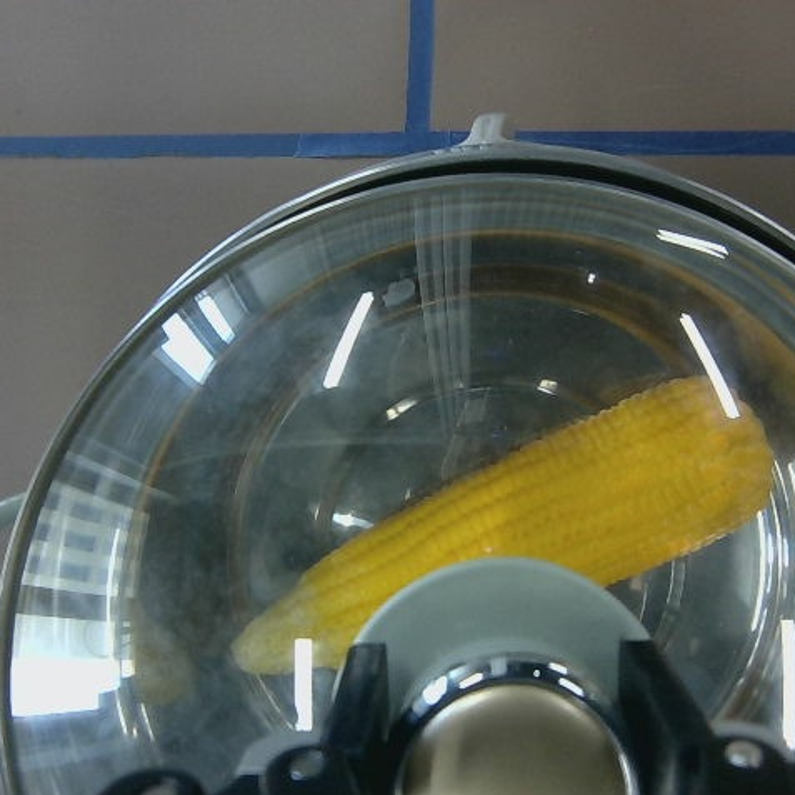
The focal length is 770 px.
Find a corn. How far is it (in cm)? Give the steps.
Pixel: (619, 492)
Endpoints: (241, 665), (761, 428)
Span in pixels = sqrt((761 - 241)^2 + (665 - 428)^2) = 571 px
True span ≈ 17.4 cm
Distance from the camera = focal length * true span / span in pixels = 770 * 17.4 / 571 = 23.5 cm
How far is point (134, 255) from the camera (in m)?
0.327
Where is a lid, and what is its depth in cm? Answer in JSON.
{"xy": [409, 325], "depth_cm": 24.2}
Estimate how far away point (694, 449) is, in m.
0.224
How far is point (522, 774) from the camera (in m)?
0.123
